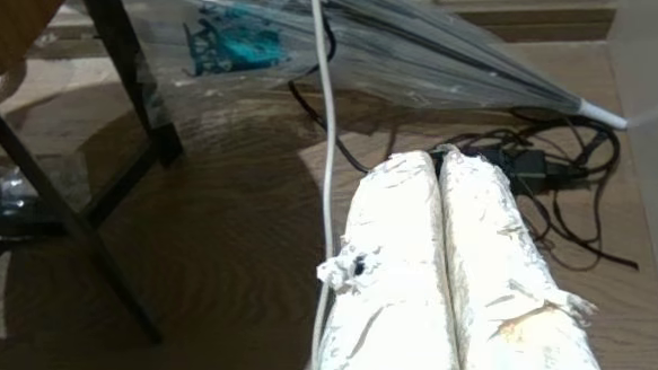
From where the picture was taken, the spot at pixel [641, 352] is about 688 millimetres away.
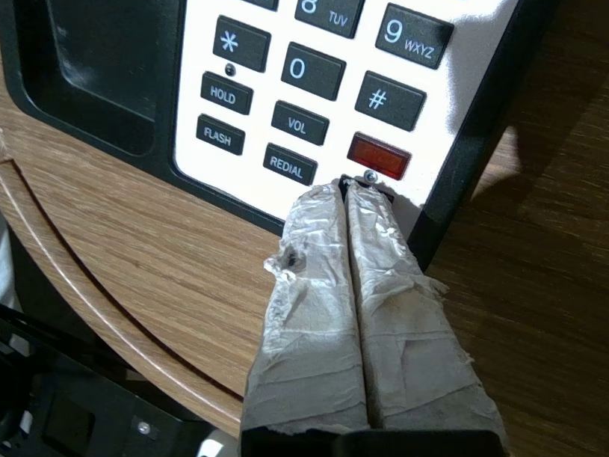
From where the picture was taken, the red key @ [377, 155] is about 115 millimetres away.
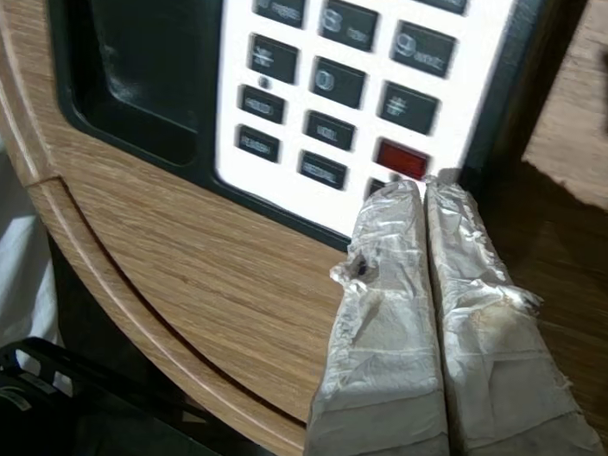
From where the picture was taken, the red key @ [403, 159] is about 139 millimetres away.
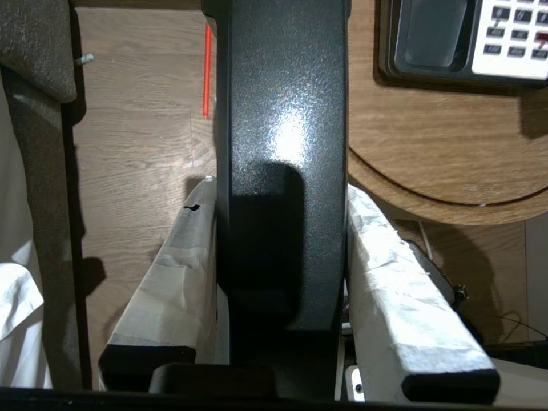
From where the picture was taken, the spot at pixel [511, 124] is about 378 millimetres away.
